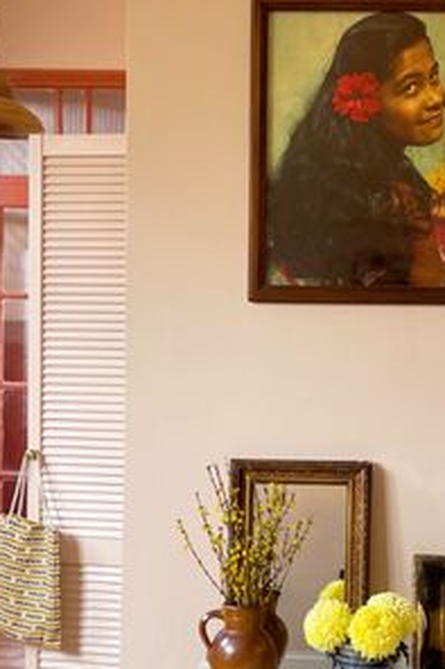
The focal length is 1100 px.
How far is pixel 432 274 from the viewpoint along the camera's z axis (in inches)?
109

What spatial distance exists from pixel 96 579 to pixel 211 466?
0.82 meters

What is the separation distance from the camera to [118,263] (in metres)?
3.47

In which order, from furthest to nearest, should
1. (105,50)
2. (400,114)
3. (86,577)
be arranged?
(105,50)
(86,577)
(400,114)

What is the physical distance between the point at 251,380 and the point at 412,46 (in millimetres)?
934

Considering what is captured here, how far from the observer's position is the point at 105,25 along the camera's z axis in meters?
5.52

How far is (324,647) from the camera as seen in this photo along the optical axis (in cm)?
251

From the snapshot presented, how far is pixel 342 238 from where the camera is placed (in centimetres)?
279

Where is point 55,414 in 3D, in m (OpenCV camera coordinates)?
(-0.53, 0.26, 3.51)

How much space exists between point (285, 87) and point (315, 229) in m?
0.37

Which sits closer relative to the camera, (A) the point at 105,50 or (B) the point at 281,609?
(B) the point at 281,609

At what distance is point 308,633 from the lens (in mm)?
2528

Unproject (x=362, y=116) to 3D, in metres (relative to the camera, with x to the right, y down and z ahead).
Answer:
(0.36, -0.55, 2.79)

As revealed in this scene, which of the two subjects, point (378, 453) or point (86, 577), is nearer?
point (378, 453)

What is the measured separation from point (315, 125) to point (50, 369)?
1235 mm

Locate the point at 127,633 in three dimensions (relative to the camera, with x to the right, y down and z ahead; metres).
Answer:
(-0.25, 0.80, 2.90)

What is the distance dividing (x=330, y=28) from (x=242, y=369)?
0.89 m

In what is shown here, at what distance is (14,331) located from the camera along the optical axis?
5630 millimetres

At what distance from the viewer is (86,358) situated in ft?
11.5

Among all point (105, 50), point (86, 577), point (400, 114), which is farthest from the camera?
point (105, 50)

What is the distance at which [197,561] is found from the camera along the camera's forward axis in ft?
9.39

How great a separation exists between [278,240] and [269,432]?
50cm

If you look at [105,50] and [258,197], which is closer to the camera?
[258,197]
